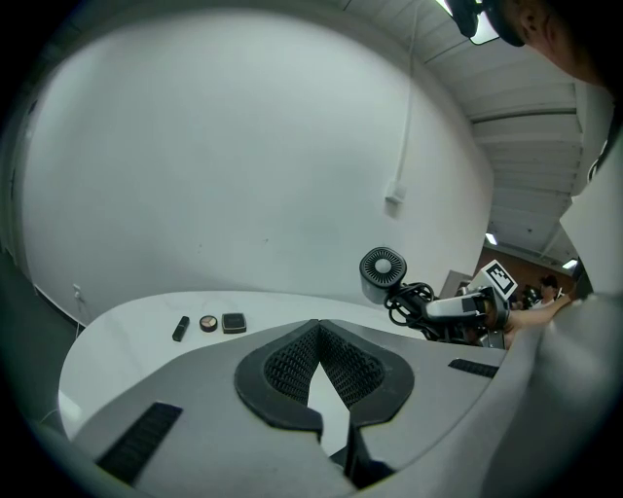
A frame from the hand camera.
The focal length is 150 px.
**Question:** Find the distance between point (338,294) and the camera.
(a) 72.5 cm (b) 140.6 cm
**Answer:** (a)

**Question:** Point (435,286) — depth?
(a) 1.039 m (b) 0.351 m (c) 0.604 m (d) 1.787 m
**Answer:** (a)

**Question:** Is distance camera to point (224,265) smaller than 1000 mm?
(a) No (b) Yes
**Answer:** (b)

